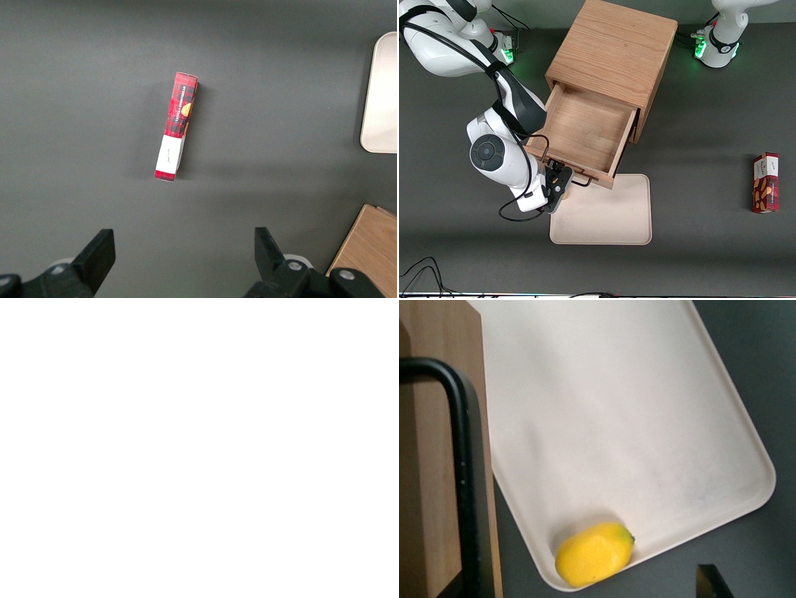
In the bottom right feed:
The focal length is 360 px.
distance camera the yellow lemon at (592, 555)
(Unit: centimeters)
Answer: 34.4 cm
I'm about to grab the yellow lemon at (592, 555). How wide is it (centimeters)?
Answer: 5.2 cm
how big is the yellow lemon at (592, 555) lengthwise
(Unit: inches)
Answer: 3.3 in
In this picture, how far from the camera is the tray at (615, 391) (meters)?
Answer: 0.387 m
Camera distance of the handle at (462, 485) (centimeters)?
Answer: 12.2 cm
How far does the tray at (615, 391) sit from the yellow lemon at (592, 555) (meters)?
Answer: 0.172 m
